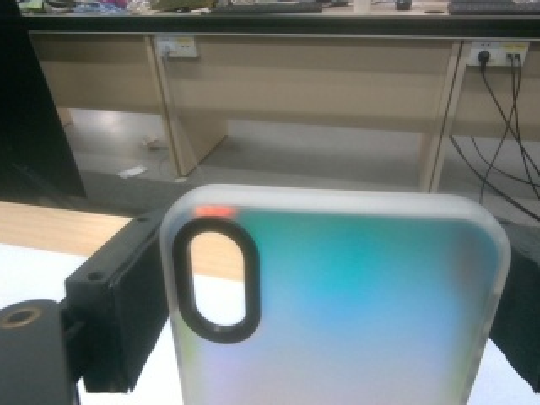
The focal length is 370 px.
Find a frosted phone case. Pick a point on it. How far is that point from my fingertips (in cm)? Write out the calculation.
Where the fingertips would meet: at (312, 224), depth ≈ 11.2 cm
Frosted phone case: at (377, 265), depth ≈ 7.5 cm
Forward = object depth − fingertip depth = 7.5 − 11.2 = -3.7 cm
Right of the fingertips ≈ 1.0 cm
Down from the fingertips ≈ 0.6 cm
Total distance = √(forward² + right² + down²) = √((-3.7)² + 1.0² + 0.6²) = 3.9 cm
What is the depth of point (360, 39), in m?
1.358
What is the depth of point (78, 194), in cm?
145.8
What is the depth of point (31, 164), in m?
1.376
